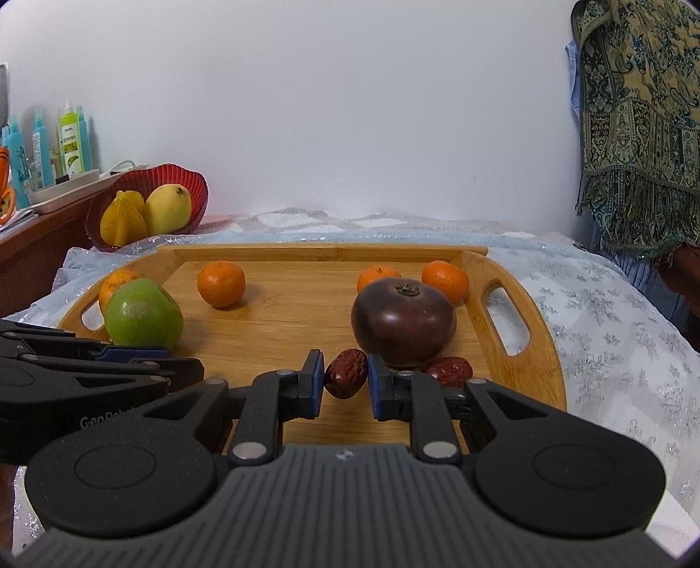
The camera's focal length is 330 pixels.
The red date at x=346, y=375 is roughly 1.7 cm across.
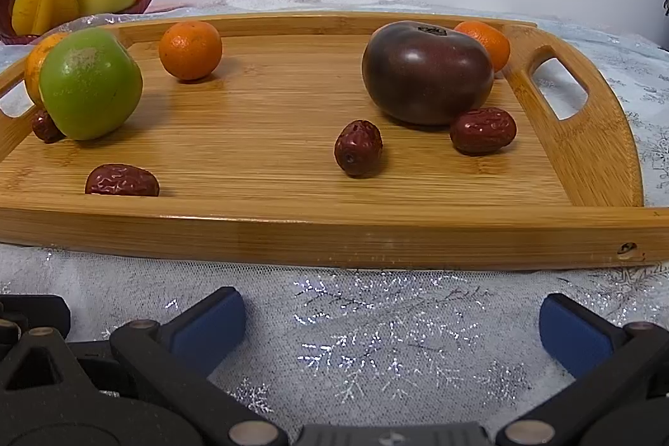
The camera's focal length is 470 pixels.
The dark purple fruit at x=425, y=75 is roughly 6.4 cm across.
